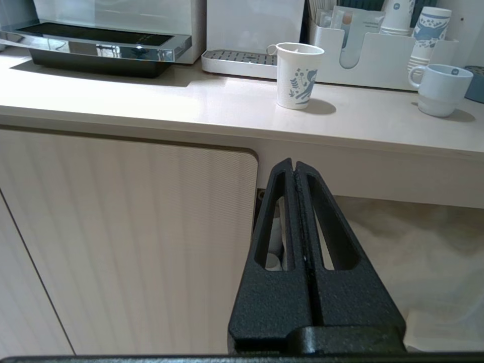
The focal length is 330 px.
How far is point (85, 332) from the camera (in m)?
0.745
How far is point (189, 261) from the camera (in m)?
0.603
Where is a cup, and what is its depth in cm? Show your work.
Location: (443, 86)
Edge pixels: (411, 84), (464, 95)
Size in pixels = √((464 - 411)² + (95 - 84)²) = 54 px
Real size ≈ 8.9 cm
Depth = focal length · real size / size in pixels = 330 · 8.9 / 54 = 54.4 cm
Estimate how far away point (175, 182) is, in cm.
50.3
